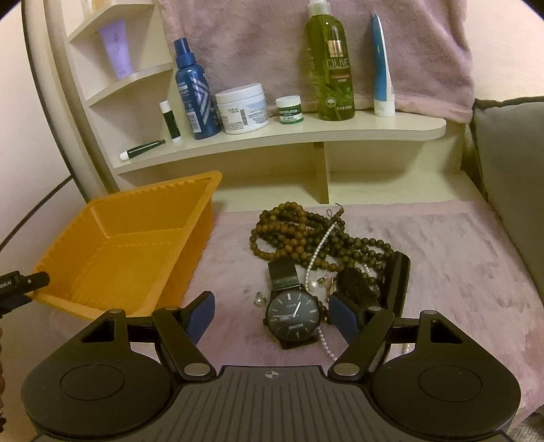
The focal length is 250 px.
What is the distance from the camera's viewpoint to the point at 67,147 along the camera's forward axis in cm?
41.5

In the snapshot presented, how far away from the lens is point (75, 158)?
435 millimetres

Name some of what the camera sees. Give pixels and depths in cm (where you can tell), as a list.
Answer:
- tray (119,244): 35.1 cm
- black watch (292,312): 19.0 cm
- pearl strand (316,253)
- pink cloth (459,265): 20.0 cm

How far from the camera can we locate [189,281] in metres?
0.26

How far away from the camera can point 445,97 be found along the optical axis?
247 mm

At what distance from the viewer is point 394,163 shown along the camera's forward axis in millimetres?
352

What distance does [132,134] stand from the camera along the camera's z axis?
39.3cm

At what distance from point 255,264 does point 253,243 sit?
2.8 cm

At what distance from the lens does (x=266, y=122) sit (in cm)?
31.3

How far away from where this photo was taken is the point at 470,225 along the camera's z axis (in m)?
0.23

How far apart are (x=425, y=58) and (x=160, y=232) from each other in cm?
43.9

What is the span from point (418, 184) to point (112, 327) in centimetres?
38.5

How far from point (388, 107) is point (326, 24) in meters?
0.13

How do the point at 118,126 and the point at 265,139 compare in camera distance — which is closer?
the point at 265,139

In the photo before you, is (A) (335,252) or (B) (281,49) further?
(B) (281,49)

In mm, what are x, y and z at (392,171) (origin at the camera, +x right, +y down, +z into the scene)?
(190, -99, 359)

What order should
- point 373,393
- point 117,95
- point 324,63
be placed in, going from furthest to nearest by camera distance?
point 117,95
point 324,63
point 373,393

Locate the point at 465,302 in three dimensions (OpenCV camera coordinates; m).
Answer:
(0.171, 0.059, 0.170)
